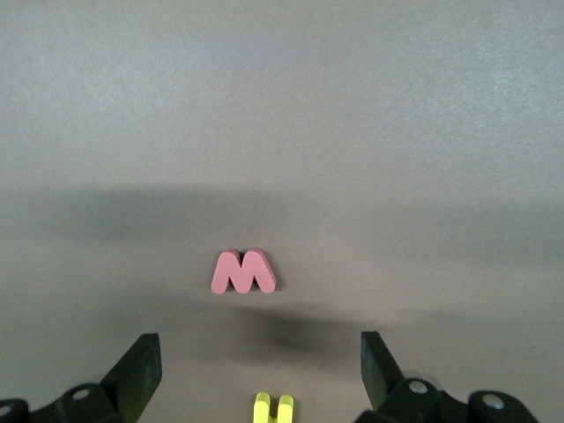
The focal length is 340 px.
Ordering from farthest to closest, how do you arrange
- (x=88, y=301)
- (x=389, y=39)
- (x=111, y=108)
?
(x=88, y=301)
(x=111, y=108)
(x=389, y=39)

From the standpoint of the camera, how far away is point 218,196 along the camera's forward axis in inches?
7.42

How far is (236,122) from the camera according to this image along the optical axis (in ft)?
0.592

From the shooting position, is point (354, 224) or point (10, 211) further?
point (10, 211)

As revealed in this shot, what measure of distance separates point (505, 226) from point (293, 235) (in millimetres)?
110

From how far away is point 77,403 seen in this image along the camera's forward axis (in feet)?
0.325

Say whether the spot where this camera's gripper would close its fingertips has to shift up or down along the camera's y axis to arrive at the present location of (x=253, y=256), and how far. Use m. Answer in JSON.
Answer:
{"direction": "up", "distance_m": 0.036}

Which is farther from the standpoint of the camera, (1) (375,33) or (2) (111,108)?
(2) (111,108)

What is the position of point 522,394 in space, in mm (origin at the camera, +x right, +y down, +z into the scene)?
(133, 102, 189)

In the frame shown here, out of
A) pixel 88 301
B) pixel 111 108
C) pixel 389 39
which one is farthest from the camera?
pixel 88 301

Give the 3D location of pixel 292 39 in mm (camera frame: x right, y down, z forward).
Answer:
(4, -87, 170)

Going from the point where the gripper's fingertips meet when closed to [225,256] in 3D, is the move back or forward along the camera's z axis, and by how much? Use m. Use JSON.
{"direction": "forward", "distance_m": 0.021}

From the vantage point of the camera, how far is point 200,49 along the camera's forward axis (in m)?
0.176

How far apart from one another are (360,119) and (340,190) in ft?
0.124

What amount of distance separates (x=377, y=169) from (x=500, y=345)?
4.68 inches

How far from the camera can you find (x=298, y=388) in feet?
0.670

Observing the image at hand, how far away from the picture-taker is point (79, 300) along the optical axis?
8.28 inches

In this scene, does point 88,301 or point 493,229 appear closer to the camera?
point 493,229

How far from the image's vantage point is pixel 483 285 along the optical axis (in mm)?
181

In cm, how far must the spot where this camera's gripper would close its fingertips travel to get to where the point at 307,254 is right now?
5.1

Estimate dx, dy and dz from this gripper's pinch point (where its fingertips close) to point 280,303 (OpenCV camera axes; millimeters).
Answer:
(9, -8, 32)

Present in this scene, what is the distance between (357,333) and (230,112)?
0.464 ft

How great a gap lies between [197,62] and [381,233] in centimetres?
13.2

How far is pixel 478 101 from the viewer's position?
16.6 cm

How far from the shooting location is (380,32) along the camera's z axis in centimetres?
16.5

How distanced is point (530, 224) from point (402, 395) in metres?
0.126

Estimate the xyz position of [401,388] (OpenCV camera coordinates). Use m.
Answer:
(0.036, 0.054, 0.104)
